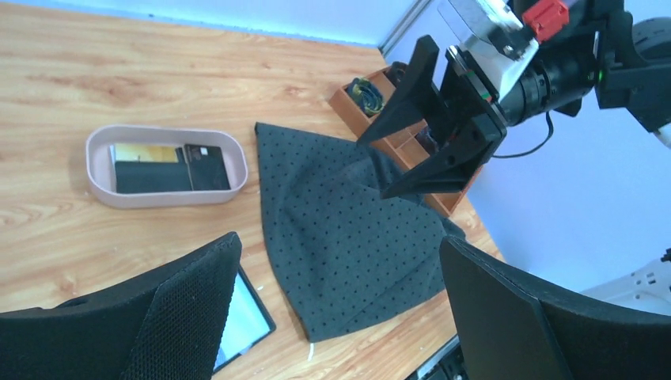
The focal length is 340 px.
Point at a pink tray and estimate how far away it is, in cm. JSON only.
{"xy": [110, 134], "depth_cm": 42.8}
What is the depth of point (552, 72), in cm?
27.6
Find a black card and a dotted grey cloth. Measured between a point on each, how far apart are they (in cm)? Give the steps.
Black card: pixel (208, 174), depth ≈ 48.7 cm
Dotted grey cloth: pixel (353, 243), depth ≈ 53.1 cm
Offset across the image ≈ 23.3 cm
Depth offset = 53.1 - 48.7 = 4.4 cm
Straight-line distance = sqrt(offset across the image^2 + depth offset^2) = sqrt(23.3^2 + 4.4^2) = 23.7 cm
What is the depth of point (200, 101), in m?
0.560
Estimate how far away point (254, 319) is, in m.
0.428
